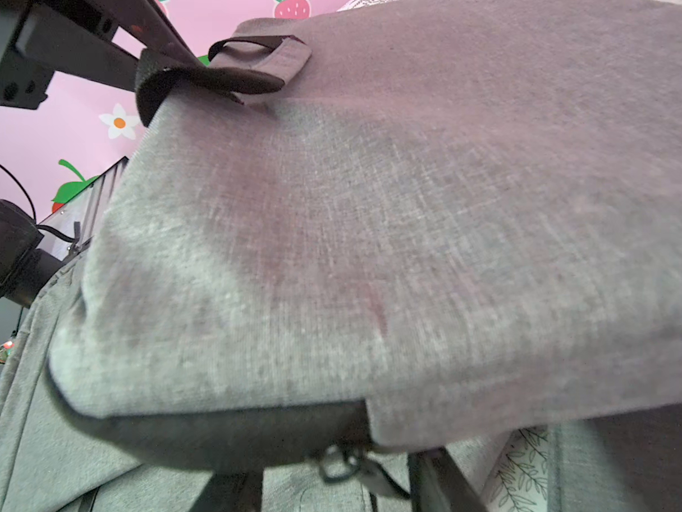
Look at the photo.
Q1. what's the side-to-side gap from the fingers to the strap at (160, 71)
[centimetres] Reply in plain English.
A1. Taken left-right from the claw, the strap at (160, 71) is located 6.6 cm left.

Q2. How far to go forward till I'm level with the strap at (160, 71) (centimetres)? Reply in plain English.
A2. Along the tool axis, the strap at (160, 71) sits beyond the tool tip by 9.1 cm.

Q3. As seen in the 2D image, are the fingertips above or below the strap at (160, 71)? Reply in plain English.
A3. In the 2D image, the fingertips are below the strap at (160, 71).

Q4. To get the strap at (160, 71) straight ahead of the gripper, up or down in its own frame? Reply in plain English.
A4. For pointing at the strap at (160, 71), the required vertical shift in gripper coordinates is up.

